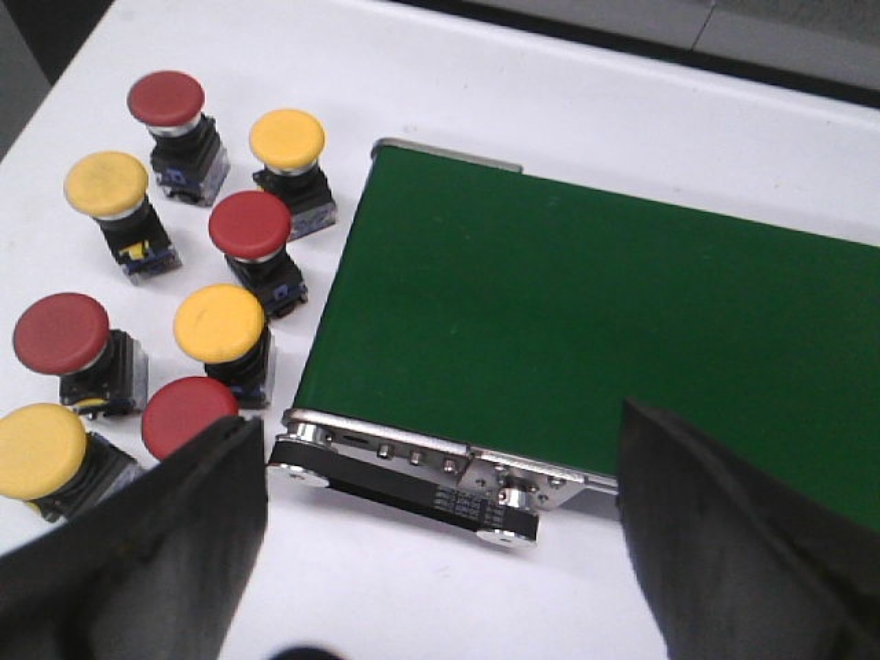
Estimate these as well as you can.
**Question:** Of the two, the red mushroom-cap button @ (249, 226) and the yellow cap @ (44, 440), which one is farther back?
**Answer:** The red mushroom-cap button

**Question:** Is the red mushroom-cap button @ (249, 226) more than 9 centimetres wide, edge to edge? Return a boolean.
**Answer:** False

